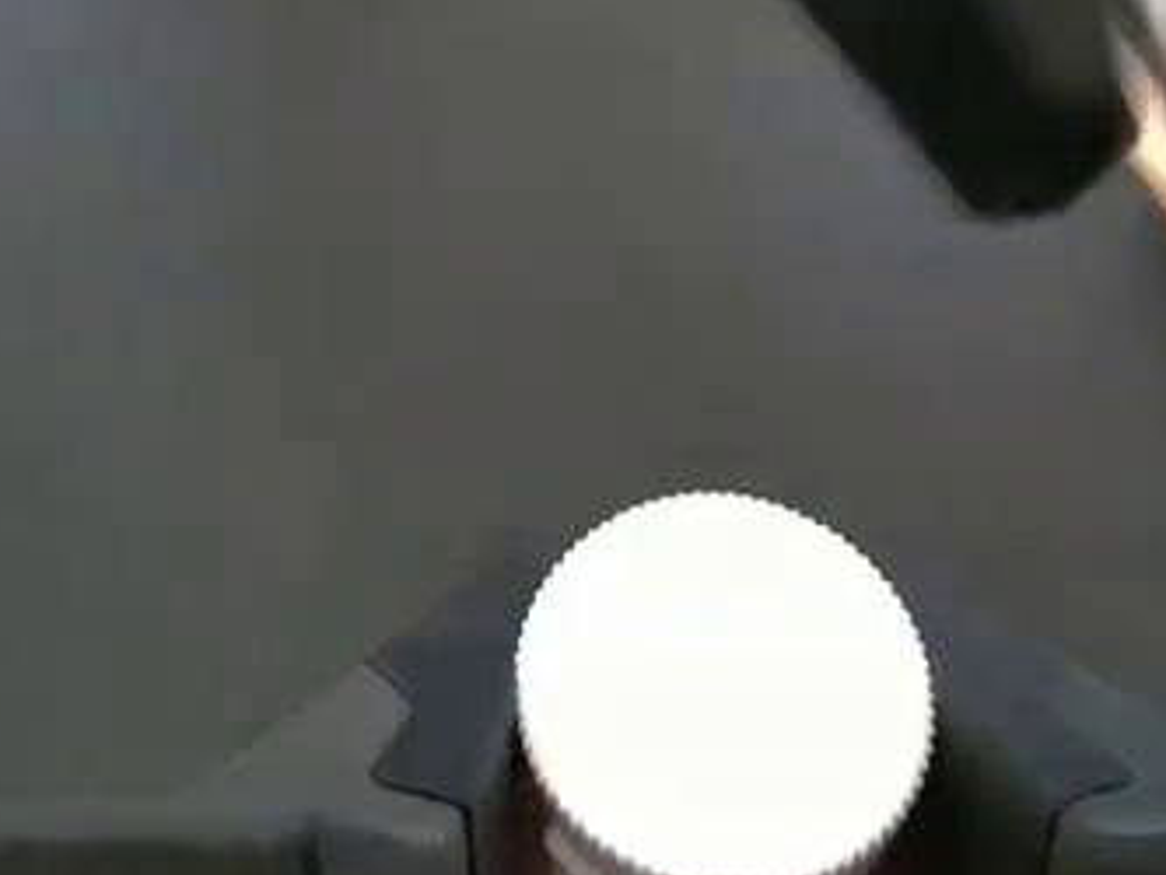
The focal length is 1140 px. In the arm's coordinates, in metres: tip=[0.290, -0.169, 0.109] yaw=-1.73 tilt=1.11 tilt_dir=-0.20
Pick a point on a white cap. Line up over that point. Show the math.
White cap: at (719, 687)
Spot straight below the gripper: (674, 579)
Gap right in the image ≈ -0.001 m
Gap up in the image ≈ -0.024 m
Image right, in the arm's axes = (cos(yaw), sin(yaw)) = (cos(-1.73), sin(-1.73)) = (-0.159, -0.987)
Image up, in the arm's axes = (-sin(yaw), cos(yaw)) = (0.987, -0.159)
Move = gap right × image right + gap up × image up = -0.001 × (-0.159, -0.987) + (-0.024) × (0.987, -0.159) = (-0.024, 0.005) m
Goal = tip + move = (0.290, -0.169) + (-0.024, 0.005) = (0.266, -0.164) m
Distance to move = √((-0.024)² + 0.005²) = 0.025 m
Lined up before the move (within 0.02 m)? 0.025 ≥ 0.02, so no
